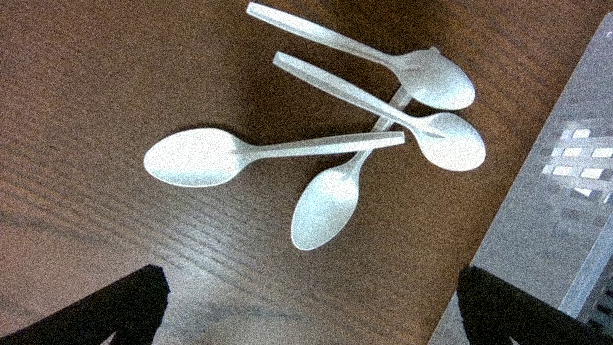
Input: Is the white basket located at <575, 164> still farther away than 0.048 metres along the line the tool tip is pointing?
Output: yes
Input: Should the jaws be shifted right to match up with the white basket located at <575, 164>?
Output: yes
